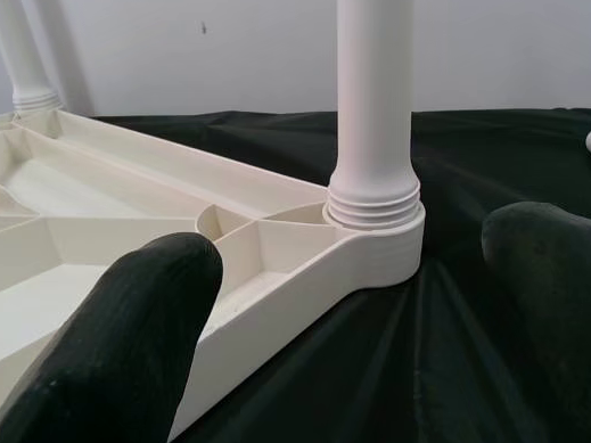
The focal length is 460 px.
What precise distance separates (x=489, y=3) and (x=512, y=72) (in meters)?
0.08

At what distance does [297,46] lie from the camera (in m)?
0.52

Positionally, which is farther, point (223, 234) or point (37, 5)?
point (37, 5)

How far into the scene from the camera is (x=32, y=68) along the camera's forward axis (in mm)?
569

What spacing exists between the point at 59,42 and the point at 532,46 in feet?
1.87

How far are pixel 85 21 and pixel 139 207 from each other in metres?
0.34

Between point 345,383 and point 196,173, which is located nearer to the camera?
point 345,383

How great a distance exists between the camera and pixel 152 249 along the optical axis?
0.08m

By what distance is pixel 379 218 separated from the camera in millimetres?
257

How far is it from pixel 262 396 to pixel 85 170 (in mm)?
309

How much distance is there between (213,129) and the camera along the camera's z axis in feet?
1.73

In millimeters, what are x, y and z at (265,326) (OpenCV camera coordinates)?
(-13, 47, 212)

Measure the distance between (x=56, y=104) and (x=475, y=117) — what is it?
51.7 centimetres

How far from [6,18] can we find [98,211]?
0.33 meters

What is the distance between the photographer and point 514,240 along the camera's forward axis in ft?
0.28

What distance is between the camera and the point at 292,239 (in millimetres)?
272

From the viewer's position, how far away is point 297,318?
0.755ft

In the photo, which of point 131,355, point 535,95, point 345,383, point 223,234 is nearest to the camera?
point 131,355

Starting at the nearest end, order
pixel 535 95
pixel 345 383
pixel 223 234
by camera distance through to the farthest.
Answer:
pixel 345 383
pixel 223 234
pixel 535 95

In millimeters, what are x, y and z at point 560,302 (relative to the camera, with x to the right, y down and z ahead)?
(42, 13, 73)

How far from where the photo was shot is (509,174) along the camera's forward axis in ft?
1.28

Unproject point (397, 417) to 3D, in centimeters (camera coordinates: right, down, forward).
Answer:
(4.2, 7.9, 19.0)
